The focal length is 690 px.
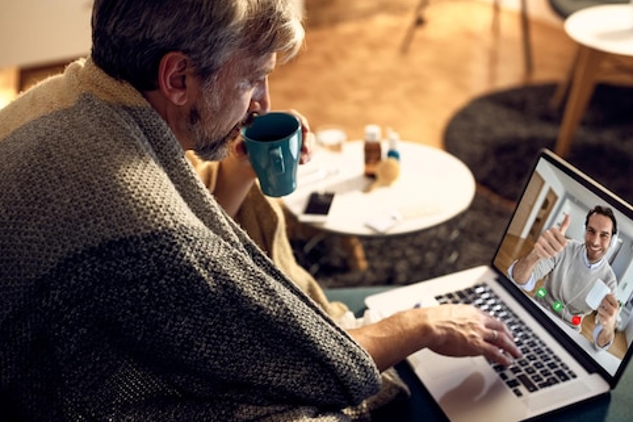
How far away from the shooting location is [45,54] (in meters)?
3.64

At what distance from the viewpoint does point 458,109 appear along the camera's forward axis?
3.27 metres

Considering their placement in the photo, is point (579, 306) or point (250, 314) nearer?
point (250, 314)

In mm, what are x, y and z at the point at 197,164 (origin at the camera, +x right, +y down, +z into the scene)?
(-227, -88, 1329)

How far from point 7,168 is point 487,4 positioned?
4398 mm

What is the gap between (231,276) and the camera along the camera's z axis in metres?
0.80

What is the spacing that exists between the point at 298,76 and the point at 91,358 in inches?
122

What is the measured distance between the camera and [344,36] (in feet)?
14.2

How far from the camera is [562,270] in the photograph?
1107mm

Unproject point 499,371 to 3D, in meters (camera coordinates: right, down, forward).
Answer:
(0.30, 0.26, 1.12)

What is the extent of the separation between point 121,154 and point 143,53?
5.7 inches

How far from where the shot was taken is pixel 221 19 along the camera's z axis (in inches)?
33.2

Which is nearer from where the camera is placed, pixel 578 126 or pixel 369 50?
pixel 578 126

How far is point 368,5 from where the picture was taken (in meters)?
4.57

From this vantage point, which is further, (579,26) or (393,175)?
(579,26)

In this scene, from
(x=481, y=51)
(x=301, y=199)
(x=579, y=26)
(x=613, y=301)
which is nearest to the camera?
(x=613, y=301)

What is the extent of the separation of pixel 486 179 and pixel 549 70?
4.46ft

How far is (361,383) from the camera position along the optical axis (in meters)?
0.89

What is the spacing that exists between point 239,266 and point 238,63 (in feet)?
0.90

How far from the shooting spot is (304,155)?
1296mm

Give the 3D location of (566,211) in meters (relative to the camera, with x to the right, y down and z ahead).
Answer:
(0.41, 0.00, 1.12)

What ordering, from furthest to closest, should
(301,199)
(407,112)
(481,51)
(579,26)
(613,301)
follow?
(481,51)
(407,112)
(579,26)
(301,199)
(613,301)

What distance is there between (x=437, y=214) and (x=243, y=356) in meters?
1.02
